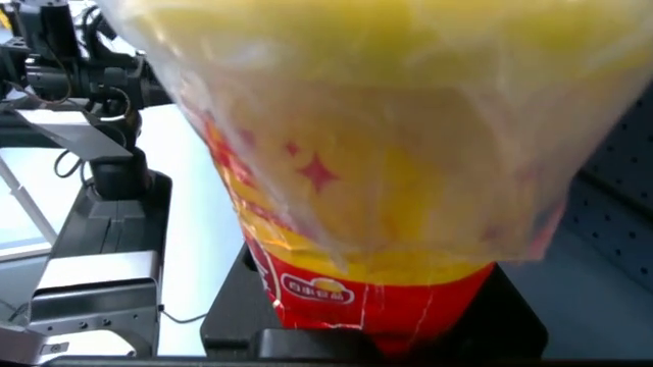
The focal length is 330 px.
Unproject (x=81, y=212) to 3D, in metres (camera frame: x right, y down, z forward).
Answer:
(-0.392, 0.047, 0.522)

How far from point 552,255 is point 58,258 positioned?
2.034 ft

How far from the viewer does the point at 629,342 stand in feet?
0.908

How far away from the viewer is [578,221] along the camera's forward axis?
1.090 ft

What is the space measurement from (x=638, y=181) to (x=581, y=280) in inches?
4.13

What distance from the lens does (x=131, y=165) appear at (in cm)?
52.1

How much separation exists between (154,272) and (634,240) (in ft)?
1.778

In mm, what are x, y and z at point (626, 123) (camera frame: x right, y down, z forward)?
(262, -52, 291)

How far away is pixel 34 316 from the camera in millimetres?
412

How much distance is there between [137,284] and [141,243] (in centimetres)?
7.0

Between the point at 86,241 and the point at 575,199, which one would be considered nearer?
the point at 575,199

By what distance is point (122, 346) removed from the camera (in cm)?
39.5

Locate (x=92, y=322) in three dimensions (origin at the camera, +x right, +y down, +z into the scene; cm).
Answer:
(-29.9, 17.7, 41.8)

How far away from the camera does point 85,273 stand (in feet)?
1.450

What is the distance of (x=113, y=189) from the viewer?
530mm

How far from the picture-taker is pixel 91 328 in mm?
413

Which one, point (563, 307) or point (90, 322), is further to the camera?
point (90, 322)

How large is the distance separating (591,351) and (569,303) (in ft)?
0.143

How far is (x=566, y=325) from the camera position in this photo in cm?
28.3

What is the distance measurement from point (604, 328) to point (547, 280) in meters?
0.053
